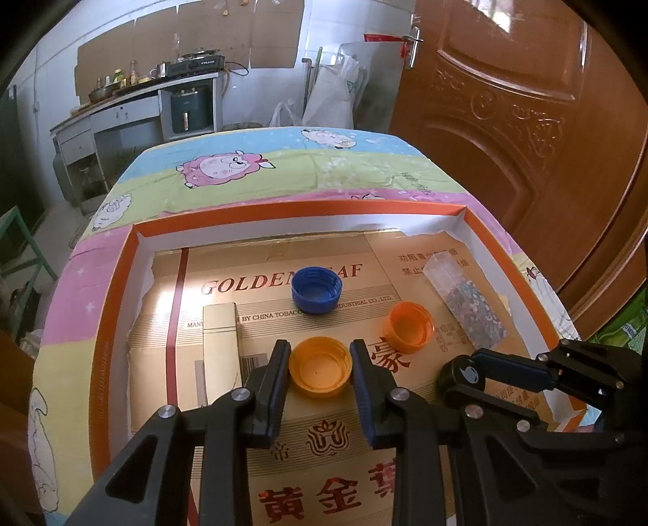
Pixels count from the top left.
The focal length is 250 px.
Please tell me the depth of the pastel sheep cloth at (251,170) as seen from the camera. Give it in millimetres. about 273 mm
Along the viewing direction, how far away is the small beige carton at (220,347), in millimetres? about 108 mm
Where along the depth axis is the orange-rimmed box at (121,283), counting from the camera, in millimetres? about 121 mm
Estimate the distance from the camera to the orange cap at (409,327). Give it in millimetres. about 143 mm
Estimate the distance from the camera to the blue cap at (317,289). Give it in millimetres. about 154 mm
Check which of the surface at (326,134) and the yellow-orange bottle cap at (319,367) is farther from the camera. the surface at (326,134)
